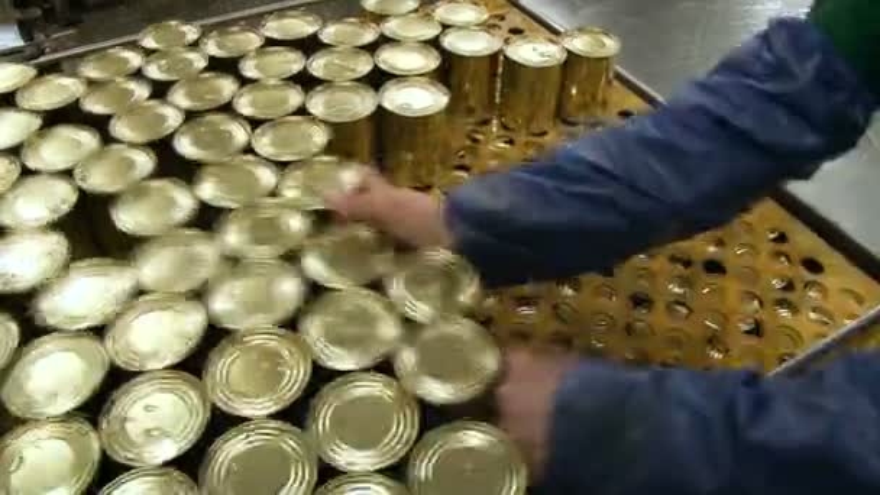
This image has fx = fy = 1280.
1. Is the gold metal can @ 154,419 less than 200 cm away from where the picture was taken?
yes
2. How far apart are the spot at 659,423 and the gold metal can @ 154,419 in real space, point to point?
32.8 cm
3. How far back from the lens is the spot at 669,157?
80.4 cm
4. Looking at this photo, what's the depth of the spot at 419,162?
107.6 cm
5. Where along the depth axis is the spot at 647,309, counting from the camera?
96.4 cm
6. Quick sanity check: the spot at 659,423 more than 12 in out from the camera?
yes
